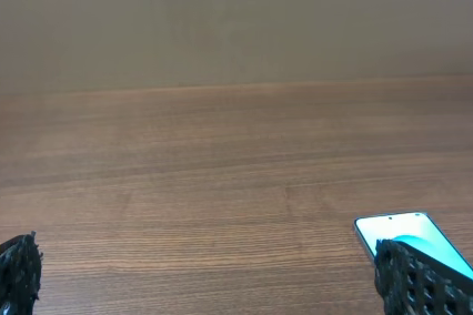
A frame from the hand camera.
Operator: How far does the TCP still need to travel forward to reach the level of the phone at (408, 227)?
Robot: 175 mm
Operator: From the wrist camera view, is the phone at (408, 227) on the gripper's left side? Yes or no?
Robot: no
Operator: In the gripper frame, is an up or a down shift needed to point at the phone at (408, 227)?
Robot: down
